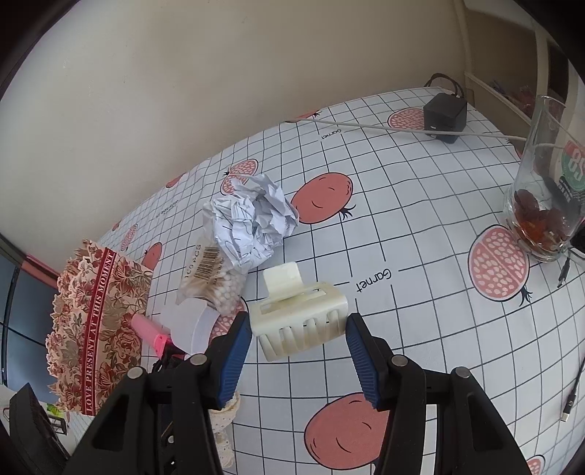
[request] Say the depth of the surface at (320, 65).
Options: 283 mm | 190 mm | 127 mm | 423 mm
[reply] 283 mm
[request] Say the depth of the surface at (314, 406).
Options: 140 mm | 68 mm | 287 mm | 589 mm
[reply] 140 mm
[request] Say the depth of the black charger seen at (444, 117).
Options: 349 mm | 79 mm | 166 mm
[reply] 166 mm
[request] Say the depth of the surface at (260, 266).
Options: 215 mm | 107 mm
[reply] 215 mm
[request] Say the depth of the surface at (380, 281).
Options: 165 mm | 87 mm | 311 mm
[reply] 165 mm
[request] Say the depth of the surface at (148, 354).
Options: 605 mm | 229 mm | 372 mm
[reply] 229 mm
